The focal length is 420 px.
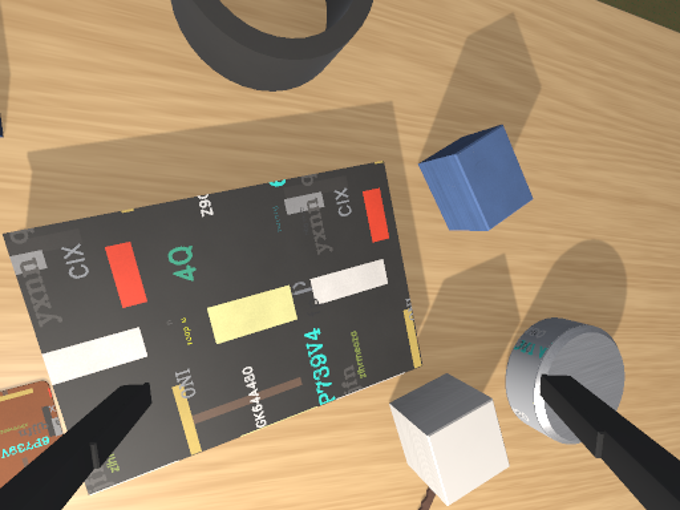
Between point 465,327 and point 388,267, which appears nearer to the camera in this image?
point 388,267

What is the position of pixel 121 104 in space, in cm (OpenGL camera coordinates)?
(-11.0, 7.6, -20.9)

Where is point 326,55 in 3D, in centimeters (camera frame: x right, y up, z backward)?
(-0.7, 9.4, -19.7)

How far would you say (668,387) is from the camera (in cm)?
37.7

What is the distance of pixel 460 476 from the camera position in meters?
0.24

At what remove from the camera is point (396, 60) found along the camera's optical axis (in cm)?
26.1

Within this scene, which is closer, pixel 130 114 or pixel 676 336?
pixel 130 114

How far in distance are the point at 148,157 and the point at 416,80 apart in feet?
0.55

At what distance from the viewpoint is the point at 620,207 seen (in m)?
0.34

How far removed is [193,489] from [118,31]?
0.806 feet

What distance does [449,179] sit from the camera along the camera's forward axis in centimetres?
25.1

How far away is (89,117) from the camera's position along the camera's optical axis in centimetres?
20.5

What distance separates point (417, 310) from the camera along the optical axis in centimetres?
27.8

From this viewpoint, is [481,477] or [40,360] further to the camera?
[481,477]

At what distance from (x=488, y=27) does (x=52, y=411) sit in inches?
13.57

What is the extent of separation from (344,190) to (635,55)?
0.28 meters

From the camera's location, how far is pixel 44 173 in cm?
20.0
